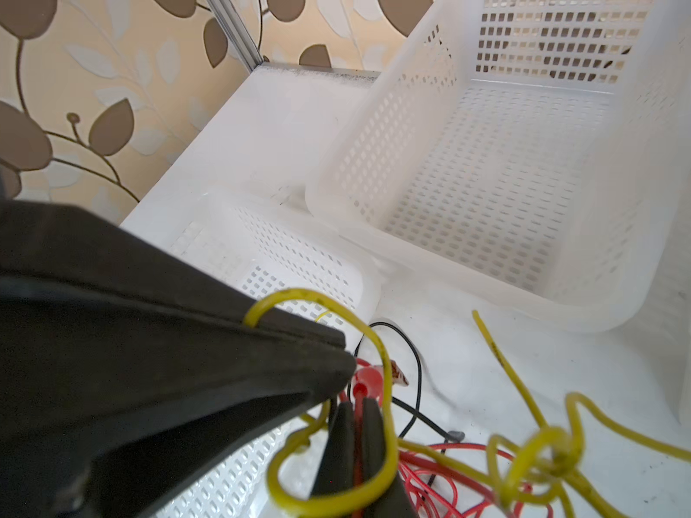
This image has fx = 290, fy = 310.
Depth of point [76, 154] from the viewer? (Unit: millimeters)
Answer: Approximately 541 millimeters.
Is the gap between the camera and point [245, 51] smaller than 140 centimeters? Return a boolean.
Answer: True
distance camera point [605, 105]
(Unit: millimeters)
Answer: Approximately 320 millimeters.
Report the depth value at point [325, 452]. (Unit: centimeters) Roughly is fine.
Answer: 7 centimeters, roughly.
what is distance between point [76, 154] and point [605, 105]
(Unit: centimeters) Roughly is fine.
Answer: Close to 82 centimeters.
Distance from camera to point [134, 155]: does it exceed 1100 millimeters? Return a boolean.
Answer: False
